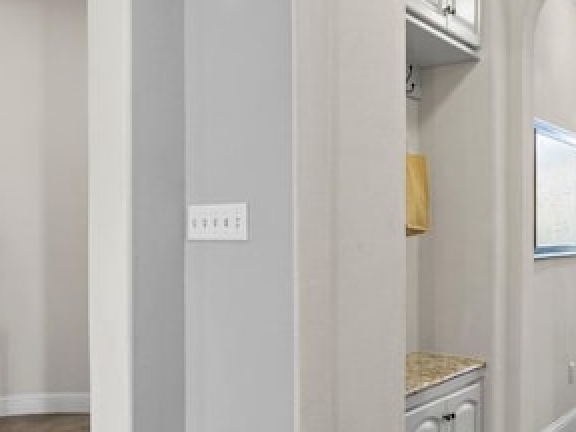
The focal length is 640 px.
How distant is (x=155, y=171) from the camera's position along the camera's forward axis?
199cm

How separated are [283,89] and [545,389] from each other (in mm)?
2800

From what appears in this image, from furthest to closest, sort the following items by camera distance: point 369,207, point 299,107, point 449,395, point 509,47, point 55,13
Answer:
point 55,13 > point 509,47 > point 449,395 > point 369,207 > point 299,107

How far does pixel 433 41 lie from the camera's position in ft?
10.2

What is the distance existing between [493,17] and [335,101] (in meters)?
1.66

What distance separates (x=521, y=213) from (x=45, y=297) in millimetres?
2900

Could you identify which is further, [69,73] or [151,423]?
[69,73]

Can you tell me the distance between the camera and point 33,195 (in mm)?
4107

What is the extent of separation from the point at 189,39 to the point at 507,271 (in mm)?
2135

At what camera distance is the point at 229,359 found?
196 centimetres

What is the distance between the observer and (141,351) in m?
1.93

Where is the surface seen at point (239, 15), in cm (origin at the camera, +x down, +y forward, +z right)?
(-60, 198, -16)

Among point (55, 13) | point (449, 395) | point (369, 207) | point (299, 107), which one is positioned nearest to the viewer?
point (299, 107)

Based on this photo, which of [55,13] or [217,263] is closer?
[217,263]

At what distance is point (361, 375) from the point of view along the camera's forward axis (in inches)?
86.4

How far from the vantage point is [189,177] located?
206cm

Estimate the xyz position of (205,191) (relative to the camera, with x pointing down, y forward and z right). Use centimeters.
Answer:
(-8, 203, -27)

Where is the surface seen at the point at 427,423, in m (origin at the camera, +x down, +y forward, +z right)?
(0.85, 2.75, 0.55)

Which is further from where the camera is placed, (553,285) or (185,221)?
(553,285)

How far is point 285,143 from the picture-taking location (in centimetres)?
186

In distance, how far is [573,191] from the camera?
440 centimetres

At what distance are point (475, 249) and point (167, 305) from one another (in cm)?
191

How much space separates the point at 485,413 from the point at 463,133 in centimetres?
138
